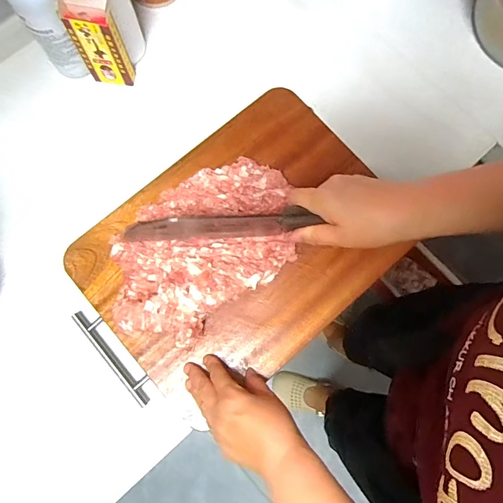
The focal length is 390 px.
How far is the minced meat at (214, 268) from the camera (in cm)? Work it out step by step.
Edge pixels: (113, 317), (287, 181)
True size ~ 27.3 cm
Size in pixels = sqrt((287 - 113)**2 + (317 - 181)**2) = 221 px
Depth = focal length * true size / size in pixels = 390 * 27.3 / 221 = 48.2 cm
